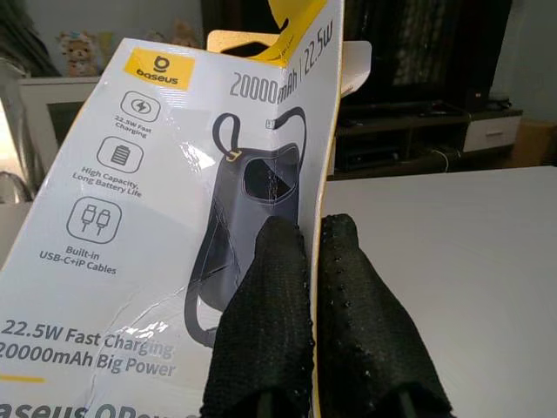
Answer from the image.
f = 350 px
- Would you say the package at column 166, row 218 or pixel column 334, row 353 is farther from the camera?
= package at column 166, row 218
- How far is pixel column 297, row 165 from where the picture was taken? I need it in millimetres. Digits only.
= 120
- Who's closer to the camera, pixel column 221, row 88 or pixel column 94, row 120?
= pixel column 94, row 120
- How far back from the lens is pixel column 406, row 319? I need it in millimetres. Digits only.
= 63
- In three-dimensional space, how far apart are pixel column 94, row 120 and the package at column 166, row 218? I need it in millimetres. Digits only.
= 43
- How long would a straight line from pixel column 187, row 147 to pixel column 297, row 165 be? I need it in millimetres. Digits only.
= 46
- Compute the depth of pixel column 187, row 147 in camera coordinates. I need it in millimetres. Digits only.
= 137
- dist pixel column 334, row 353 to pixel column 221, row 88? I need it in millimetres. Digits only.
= 119
